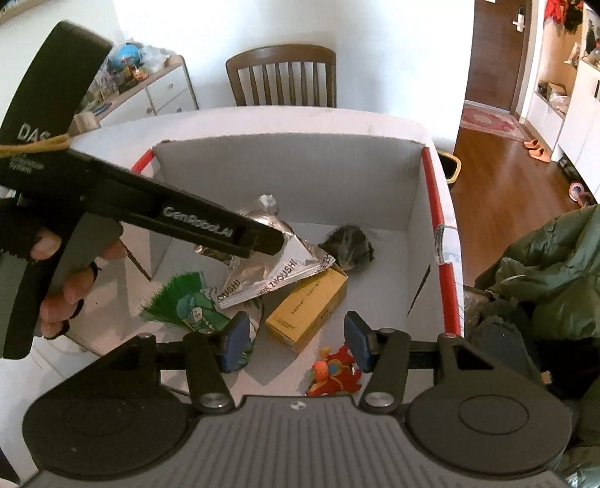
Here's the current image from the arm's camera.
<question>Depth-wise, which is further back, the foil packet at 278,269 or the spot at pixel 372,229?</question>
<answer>The spot at pixel 372,229.</answer>
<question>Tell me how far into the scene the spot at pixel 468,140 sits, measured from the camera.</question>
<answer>171 cm.</answer>
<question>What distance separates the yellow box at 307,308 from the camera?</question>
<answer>21 cm.</answer>
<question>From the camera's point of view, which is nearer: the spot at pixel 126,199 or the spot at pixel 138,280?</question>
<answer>The spot at pixel 126,199.</answer>
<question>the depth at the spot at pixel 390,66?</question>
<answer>93 cm.</answer>
